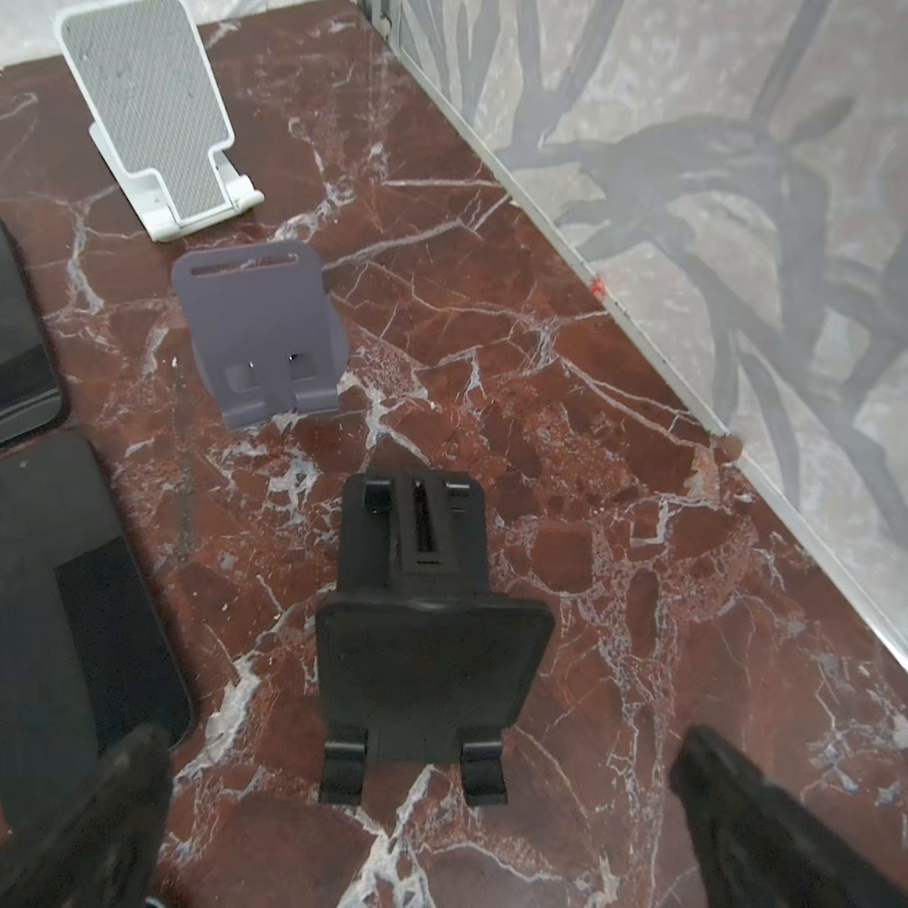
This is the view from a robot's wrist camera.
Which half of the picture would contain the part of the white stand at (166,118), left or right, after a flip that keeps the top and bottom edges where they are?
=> right
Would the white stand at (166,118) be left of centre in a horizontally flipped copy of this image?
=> no
